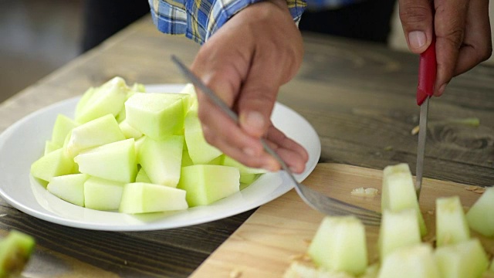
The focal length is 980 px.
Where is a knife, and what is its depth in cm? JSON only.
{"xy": [424, 106], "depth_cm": 75.7}
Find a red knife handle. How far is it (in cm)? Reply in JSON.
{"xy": [426, 73], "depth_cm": 76.6}
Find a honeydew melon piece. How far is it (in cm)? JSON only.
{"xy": [400, 192], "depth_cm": 67.7}
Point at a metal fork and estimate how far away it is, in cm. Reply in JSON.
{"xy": [299, 188], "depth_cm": 68.4}
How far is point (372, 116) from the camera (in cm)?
93.1
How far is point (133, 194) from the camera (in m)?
0.700
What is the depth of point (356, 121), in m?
0.919
